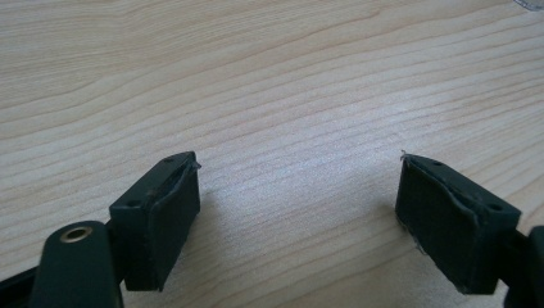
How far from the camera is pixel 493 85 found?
13.9cm

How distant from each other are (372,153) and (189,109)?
0.086m

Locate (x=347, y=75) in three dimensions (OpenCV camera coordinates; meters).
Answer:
(0.038, -0.040, 0.141)

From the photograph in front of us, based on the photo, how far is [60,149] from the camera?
0.121 m

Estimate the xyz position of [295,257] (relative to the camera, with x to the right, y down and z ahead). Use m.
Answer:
(0.009, 0.038, 0.103)

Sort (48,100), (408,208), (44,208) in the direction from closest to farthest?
(408,208), (44,208), (48,100)

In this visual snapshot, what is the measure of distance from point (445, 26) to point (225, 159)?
147 millimetres

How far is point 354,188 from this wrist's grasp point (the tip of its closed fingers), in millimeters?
26

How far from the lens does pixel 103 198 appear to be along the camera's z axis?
0.366 ft

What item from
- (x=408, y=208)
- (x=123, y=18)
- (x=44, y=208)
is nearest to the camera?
(x=408, y=208)

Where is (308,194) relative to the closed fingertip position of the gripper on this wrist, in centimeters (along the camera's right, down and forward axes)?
(0.5, 0.9, 0.0)

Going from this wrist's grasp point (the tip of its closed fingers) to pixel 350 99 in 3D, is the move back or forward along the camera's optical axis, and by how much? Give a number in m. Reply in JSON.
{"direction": "forward", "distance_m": 0.021}

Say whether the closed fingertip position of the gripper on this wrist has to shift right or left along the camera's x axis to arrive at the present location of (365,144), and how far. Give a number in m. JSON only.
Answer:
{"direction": "right", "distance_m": 0.032}

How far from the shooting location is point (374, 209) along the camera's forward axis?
11.1cm

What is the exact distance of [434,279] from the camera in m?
0.100

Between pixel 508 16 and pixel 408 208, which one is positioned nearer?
pixel 408 208

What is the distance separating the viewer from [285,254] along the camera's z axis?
103mm

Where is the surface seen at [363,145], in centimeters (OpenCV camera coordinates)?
(4.1, -0.4, 12.4)

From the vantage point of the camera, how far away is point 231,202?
11.2cm

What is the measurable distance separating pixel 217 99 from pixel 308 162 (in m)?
0.053

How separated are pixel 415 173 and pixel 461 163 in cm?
5.4

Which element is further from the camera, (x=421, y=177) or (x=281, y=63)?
(x=281, y=63)

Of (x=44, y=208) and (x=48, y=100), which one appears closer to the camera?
(x=44, y=208)

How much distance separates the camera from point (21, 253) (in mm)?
102

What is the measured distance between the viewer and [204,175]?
11.7 centimetres

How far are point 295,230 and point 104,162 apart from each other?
0.086 m

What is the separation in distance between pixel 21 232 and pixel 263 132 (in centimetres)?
10.2
